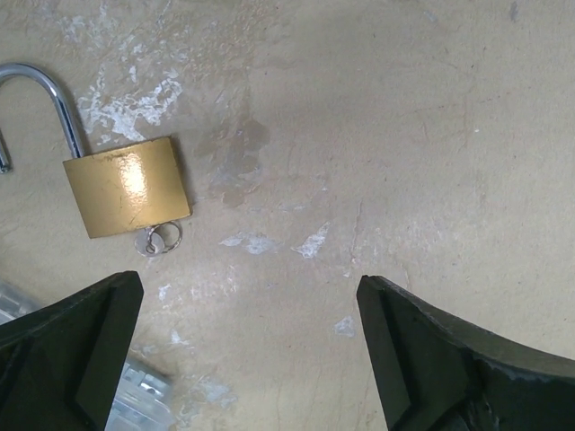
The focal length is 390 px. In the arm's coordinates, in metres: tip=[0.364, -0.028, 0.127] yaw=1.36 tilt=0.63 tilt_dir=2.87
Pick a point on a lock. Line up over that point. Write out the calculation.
Lock: pixel (127, 184)
Going straight down, the gripper lands at: (248, 217)
Error right in the picture ~ -0.073 m
Error up in the picture ~ 0.024 m
Picture right, in the arm's axes = (cos(yaw), sin(yaw)) = (cos(1.36), sin(1.36)) = (0.209, 0.978)
Picture up, in the arm's axes = (-sin(yaw), cos(yaw)) = (-0.978, 0.209)
Move = error right * picture right + error up * picture up = -0.073 * (0.209, 0.978) + 0.024 * (-0.978, 0.209) = (-0.039, -0.066) m
New position = tip + move = (0.364, -0.028) + (-0.039, -0.066) = (0.325, -0.094) m
Length of the move = sqrt((-0.039)**2 + (-0.066)**2) = 0.077 m
Lined up before moving (within 0.02 m)? 0.077 >= 0.02, so no
